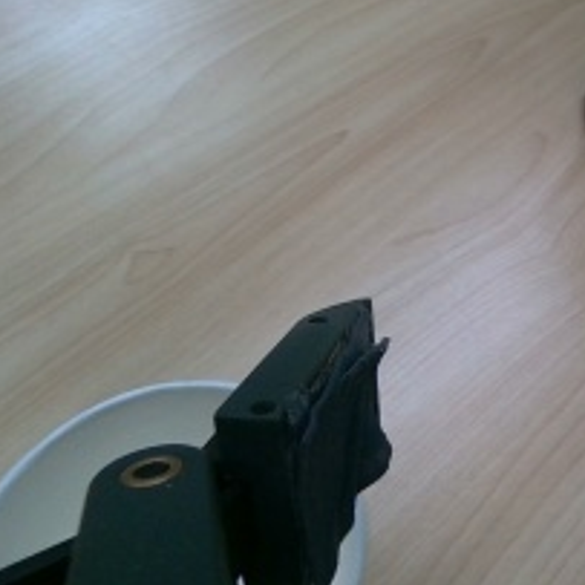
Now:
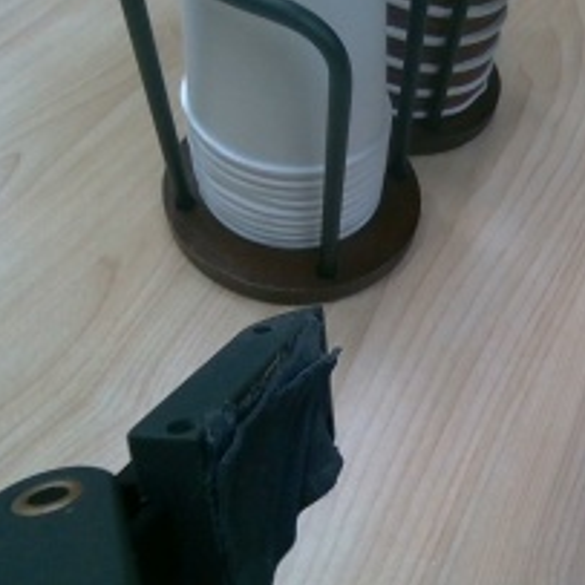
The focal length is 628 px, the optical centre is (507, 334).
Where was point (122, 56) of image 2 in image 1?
out of view
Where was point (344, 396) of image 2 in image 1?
out of view
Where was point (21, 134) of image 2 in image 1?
[487, 24]
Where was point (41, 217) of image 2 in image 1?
[498, 89]
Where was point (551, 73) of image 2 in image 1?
out of view
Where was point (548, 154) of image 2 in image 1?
out of view
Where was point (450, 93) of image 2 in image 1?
out of view
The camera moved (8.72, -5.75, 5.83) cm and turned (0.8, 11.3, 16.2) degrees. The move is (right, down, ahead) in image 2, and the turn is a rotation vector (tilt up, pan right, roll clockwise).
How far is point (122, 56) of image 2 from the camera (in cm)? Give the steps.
In image 1: out of view, so can't triangulate
Depth ≈ 30.0 cm
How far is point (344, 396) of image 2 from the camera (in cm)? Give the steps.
In image 1: out of view, so can't triangulate
Depth ≈ 24.3 cm
